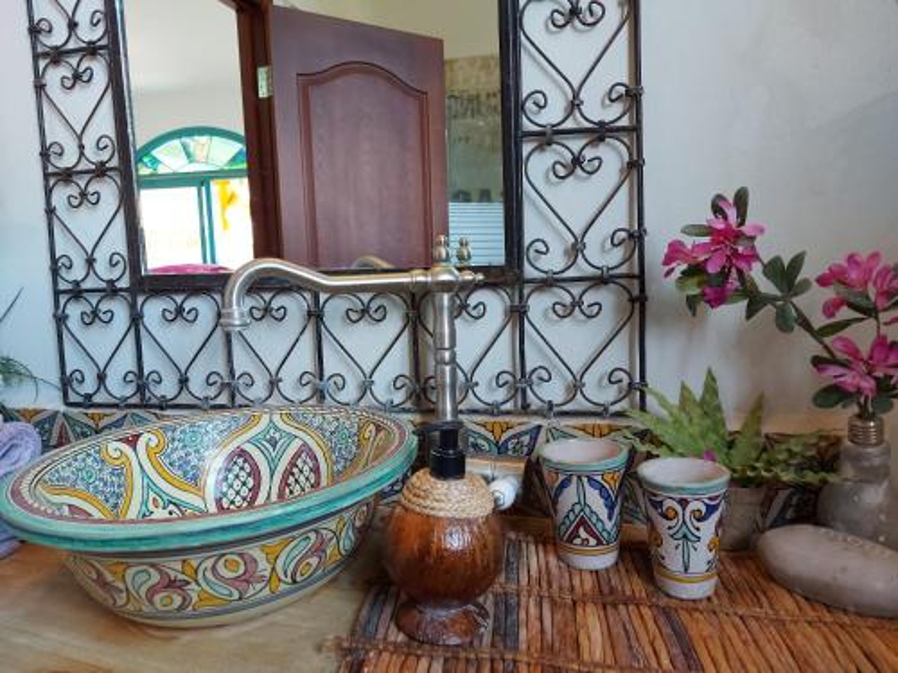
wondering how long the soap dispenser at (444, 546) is 16.5 cm
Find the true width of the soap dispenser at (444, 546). 8.7 cm
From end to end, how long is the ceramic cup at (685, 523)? 11.2 cm
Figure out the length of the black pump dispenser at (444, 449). 4.4 cm
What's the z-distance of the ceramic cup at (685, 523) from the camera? 59.9 cm
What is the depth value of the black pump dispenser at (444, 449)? 58.5 cm
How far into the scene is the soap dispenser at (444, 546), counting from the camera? 55.5 cm
